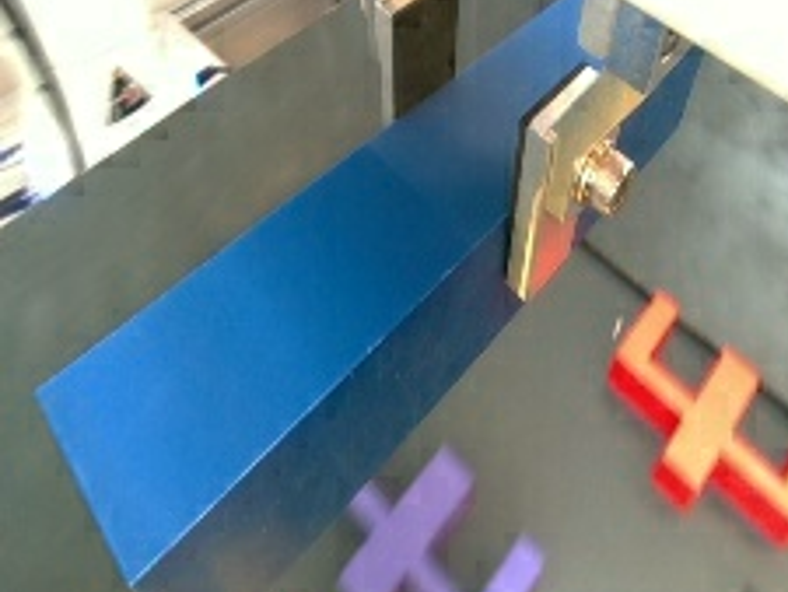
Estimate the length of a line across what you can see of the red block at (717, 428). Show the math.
Actual size ≈ 10.5 cm
Opposite edges: (665, 491), (759, 378)
Size in pixels = √((759 − 665)² + (491 − 378)²) = 147 px
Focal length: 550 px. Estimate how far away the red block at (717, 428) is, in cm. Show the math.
Depth = focal length × actual size / size in pixels = 550 × 10.5 / 147 = 39.3 cm
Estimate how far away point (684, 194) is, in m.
0.486
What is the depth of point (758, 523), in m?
0.405
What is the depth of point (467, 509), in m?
0.410
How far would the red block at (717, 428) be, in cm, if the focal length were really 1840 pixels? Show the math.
Depth = focal length × actual size / size in pixels = 1840 × 10.5 / 147 = 131.4 cm
